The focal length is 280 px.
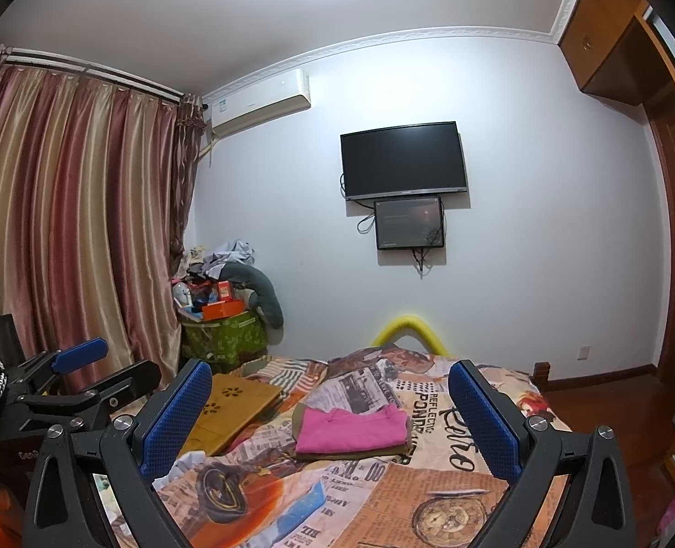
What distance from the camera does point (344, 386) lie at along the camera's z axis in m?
0.882

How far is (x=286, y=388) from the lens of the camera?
1097 millimetres

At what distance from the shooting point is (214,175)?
212.2cm

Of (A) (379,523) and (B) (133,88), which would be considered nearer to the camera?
(A) (379,523)

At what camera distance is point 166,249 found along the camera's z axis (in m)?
1.824

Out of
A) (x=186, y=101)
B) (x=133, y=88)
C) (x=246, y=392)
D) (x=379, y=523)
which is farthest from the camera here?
(x=186, y=101)

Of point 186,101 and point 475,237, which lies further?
point 186,101

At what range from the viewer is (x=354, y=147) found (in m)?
1.644

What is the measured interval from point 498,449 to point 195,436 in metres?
0.859

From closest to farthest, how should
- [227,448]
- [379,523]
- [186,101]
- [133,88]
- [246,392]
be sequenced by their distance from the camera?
1. [379,523]
2. [227,448]
3. [246,392]
4. [133,88]
5. [186,101]

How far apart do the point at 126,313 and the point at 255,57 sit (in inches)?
82.46

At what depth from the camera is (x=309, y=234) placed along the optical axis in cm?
186.9

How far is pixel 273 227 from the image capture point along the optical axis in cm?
195.6

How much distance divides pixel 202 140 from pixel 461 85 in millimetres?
2159

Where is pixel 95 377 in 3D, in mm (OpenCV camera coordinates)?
(-1370, 574, 1078)

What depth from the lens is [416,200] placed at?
1.549 meters

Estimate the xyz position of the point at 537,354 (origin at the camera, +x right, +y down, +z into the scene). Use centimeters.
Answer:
(129.2, 50.3, 143.6)

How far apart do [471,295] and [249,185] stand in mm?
1726

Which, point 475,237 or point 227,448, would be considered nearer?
point 227,448

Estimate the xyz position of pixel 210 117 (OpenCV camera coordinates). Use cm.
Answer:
(-114.0, -144.2, 210.1)

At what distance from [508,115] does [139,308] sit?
8.755ft

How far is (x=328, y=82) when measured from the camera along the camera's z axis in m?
1.714

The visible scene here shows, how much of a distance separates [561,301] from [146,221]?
9.189ft
